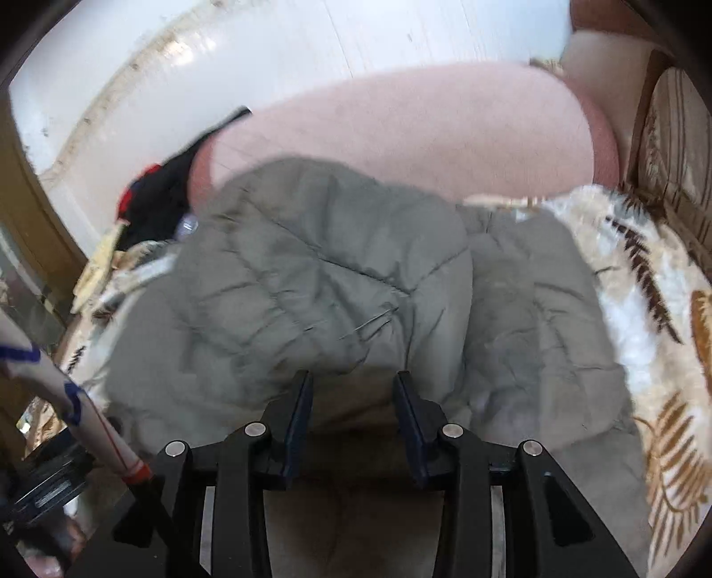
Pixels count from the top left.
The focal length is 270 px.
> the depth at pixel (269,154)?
About 0.351m.
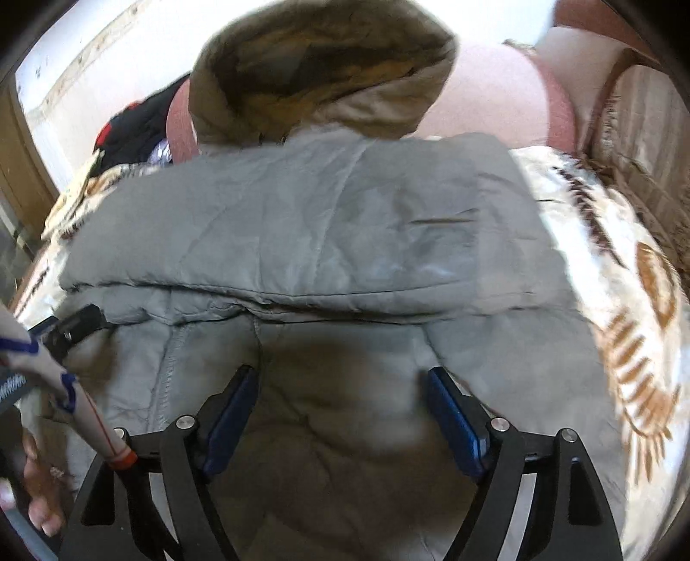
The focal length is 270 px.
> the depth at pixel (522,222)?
About 0.139m.
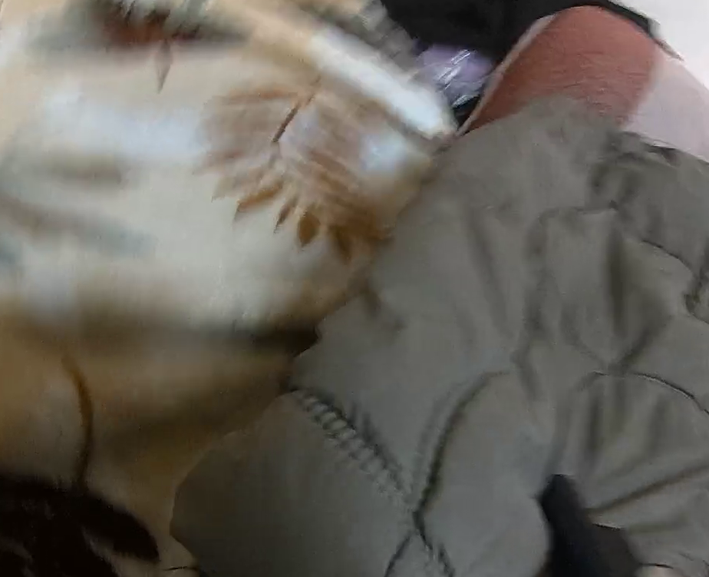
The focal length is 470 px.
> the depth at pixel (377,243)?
About 0.253m.
